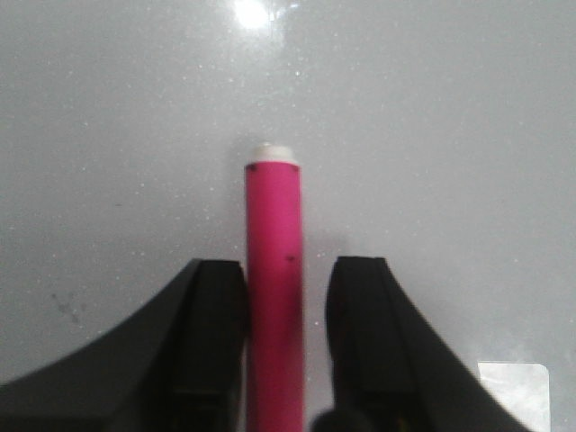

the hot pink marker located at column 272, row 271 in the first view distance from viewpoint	0.107 metres.
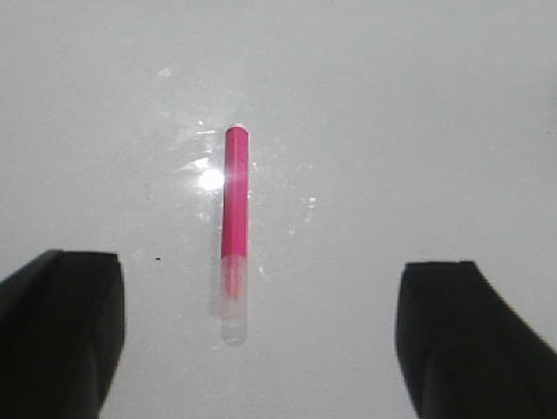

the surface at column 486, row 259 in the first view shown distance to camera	0.125 metres.
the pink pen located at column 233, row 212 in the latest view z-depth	0.402 metres.
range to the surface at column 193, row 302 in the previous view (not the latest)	0.095 metres.
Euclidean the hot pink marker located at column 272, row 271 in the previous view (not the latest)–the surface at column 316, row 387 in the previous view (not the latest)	0.039 metres.
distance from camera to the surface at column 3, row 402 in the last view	0.080 metres.
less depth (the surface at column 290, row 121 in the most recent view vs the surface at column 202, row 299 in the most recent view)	The surface at column 202, row 299 in the most recent view.
